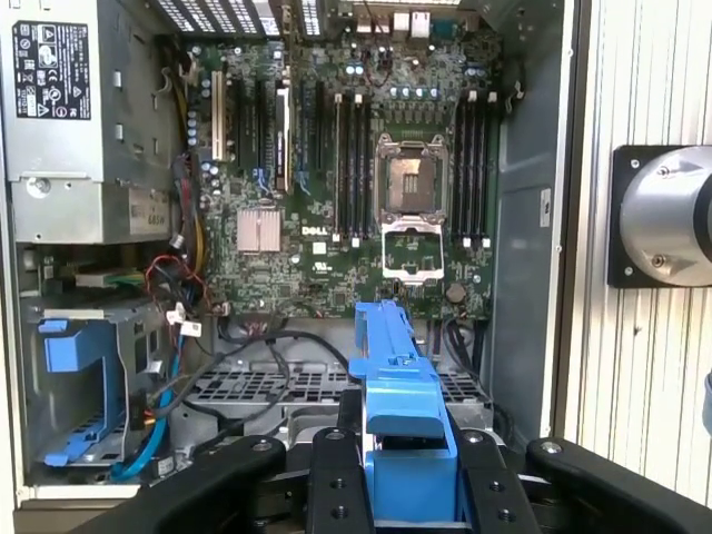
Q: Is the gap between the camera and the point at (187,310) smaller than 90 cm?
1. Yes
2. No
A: 1.
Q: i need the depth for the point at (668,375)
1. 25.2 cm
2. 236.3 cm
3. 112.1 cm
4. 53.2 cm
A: 4.
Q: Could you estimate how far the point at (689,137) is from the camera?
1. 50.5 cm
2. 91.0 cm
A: 1.
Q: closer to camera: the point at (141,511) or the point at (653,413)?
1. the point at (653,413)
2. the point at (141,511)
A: 2.
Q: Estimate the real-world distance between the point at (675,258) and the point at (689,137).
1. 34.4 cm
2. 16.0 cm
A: 2.
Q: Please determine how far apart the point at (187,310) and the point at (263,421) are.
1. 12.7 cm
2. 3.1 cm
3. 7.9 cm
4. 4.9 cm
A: 1.
